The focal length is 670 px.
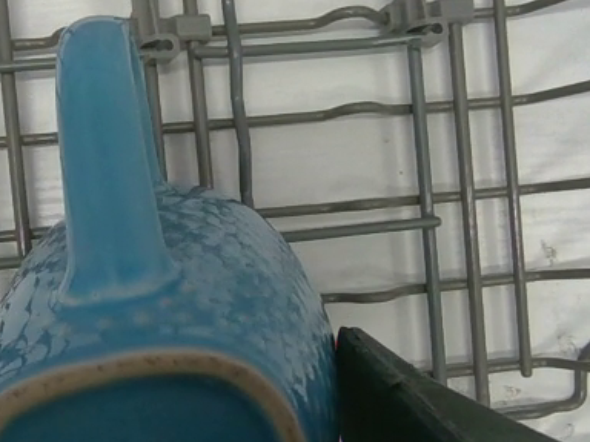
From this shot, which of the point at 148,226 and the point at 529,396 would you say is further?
the point at 529,396

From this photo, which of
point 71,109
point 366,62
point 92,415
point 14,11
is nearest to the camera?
point 92,415

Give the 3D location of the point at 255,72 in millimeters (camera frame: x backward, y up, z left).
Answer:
(-215, 47, 13)

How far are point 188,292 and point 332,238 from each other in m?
0.124

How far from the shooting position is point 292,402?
96 millimetres

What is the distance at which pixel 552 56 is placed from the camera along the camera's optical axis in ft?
0.776

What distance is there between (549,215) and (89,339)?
0.185m

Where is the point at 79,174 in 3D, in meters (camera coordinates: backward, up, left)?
(-0.103, 0.008, 0.034)

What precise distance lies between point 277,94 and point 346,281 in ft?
0.209

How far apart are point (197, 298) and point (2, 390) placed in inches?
1.22

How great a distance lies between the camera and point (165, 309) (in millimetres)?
94

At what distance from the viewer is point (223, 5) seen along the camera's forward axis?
210 mm

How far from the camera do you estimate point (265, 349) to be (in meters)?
0.098

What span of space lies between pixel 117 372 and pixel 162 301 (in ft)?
0.043

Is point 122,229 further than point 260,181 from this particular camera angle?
No

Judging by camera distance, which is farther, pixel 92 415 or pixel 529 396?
pixel 529 396

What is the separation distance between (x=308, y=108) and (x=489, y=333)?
0.095 meters

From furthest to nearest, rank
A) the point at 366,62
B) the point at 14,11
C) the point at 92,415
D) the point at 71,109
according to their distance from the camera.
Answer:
the point at 366,62, the point at 14,11, the point at 71,109, the point at 92,415

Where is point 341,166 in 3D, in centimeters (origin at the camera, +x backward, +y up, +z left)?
(-22.0, 1.7, -1.4)

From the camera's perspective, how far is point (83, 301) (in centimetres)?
9.4

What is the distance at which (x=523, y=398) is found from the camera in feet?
0.763

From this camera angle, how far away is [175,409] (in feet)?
0.293

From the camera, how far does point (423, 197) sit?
224mm
